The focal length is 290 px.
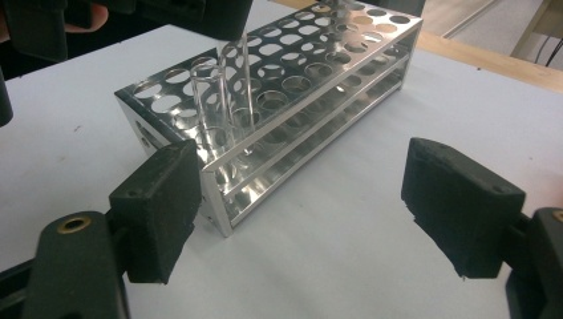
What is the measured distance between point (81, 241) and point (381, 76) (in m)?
0.254

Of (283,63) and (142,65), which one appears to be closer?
(283,63)

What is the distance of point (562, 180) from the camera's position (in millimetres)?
223

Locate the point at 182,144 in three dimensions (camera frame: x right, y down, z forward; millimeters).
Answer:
(-33, -5, 96)

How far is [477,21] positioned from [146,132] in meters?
2.562

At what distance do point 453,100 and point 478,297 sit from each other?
200mm

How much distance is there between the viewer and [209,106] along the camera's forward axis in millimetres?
145

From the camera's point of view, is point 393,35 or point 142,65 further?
point 142,65

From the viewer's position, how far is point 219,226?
0.615 ft

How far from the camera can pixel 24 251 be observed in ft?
0.641

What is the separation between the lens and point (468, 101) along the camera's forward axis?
0.964 ft

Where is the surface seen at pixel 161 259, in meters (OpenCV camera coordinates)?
(-0.031, 0.026, 0.074)

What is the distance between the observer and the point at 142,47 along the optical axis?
1.293ft

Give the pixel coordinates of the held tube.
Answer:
(237,76)

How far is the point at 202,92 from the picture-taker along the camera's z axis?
0.458 feet

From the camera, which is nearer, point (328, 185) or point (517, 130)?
point (328, 185)

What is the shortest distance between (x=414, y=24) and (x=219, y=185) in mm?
221

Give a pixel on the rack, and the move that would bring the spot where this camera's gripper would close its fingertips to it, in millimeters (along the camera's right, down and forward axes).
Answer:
(319, 65), offset (19, -74, 95)

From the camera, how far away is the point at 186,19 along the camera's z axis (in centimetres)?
10.8
